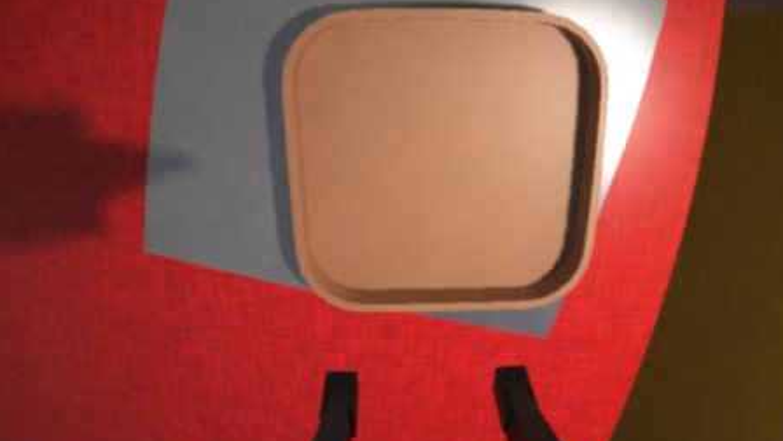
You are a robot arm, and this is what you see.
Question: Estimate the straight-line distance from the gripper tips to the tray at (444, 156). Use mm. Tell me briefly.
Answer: It's 228 mm.

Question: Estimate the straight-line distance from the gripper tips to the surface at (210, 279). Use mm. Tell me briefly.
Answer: It's 296 mm.

